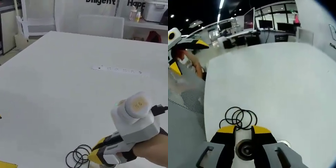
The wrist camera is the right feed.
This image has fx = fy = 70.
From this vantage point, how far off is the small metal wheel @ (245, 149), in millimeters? About 83 mm.
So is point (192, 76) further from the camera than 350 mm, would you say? nope
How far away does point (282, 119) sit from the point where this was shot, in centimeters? 13.3 cm, roughly.
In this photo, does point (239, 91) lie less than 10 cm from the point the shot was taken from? nope
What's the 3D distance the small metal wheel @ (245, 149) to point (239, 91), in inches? Looks like 5.6 in.
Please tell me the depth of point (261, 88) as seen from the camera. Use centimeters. Roughly 19.8 cm from the viewpoint.
